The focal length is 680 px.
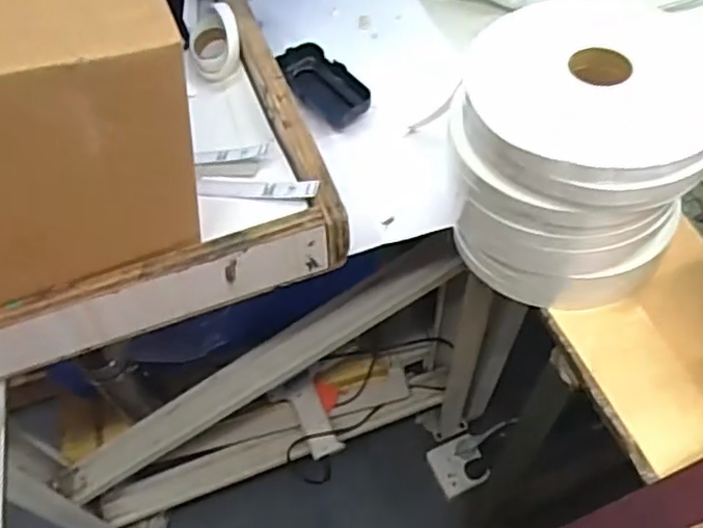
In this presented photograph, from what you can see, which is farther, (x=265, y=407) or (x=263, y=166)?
(x=265, y=407)

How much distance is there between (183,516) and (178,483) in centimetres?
16.4

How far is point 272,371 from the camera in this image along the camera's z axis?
0.828m

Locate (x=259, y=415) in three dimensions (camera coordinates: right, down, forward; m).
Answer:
(-0.139, 0.227, 1.028)

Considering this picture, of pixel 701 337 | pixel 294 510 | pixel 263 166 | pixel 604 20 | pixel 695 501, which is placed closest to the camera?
pixel 695 501

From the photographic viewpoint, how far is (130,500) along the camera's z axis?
3.341ft

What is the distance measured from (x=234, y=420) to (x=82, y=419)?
0.236 metres

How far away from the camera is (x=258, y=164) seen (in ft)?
1.843

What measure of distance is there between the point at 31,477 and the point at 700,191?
0.797m

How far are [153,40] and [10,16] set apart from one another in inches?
3.52

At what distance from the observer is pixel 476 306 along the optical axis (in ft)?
2.707

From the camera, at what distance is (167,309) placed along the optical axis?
0.524 metres

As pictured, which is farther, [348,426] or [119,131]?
[348,426]

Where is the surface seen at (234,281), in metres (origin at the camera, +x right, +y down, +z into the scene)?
(-0.089, 0.013, 0.518)

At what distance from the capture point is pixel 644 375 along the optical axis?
48.8cm

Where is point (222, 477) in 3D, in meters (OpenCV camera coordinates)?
(-0.194, 0.322, 1.030)

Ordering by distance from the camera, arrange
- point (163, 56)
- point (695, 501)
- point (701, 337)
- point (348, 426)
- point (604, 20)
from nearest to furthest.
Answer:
1. point (163, 56)
2. point (695, 501)
3. point (701, 337)
4. point (604, 20)
5. point (348, 426)

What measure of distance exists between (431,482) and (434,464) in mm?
35

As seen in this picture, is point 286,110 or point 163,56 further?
point 286,110

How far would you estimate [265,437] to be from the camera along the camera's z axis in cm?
102.1

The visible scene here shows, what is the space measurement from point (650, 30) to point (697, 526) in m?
0.579

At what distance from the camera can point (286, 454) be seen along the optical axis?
1016 mm

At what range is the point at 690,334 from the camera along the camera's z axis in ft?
1.652
